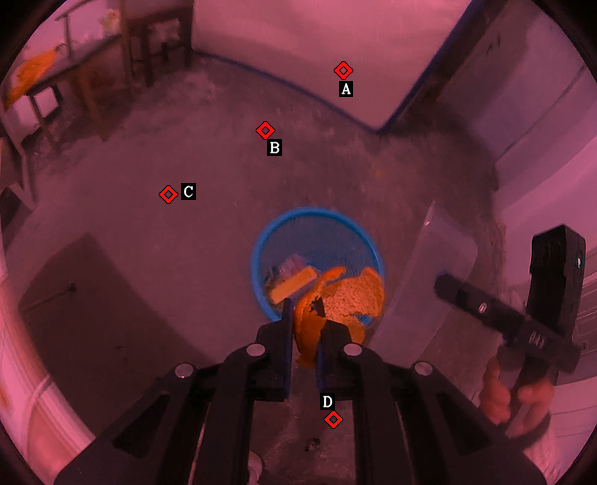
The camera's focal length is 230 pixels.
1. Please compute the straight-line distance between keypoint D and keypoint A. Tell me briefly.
It comes to 1259 millimetres.
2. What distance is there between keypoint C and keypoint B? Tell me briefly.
Around 428 millimetres.
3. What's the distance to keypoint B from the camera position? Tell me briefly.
Estimated at 773 millimetres.
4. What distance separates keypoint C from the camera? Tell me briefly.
591 millimetres or so.
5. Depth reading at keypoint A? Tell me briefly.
I'd estimate 756 millimetres.
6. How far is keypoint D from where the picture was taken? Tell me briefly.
477 millimetres.
